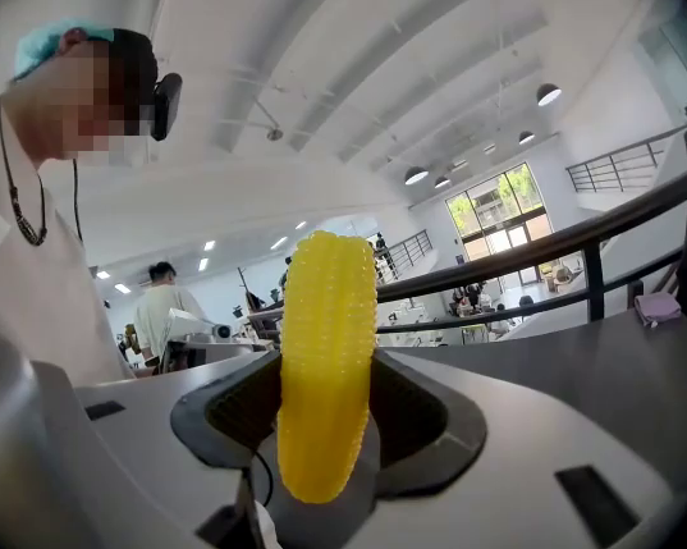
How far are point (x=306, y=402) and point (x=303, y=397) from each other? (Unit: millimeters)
3

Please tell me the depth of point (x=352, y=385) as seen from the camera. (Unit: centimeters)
8.3

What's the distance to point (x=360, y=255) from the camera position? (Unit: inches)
3.6

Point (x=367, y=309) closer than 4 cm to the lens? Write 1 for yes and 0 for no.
0

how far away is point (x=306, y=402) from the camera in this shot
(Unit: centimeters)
8.0

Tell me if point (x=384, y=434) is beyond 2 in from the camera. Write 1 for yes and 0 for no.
1

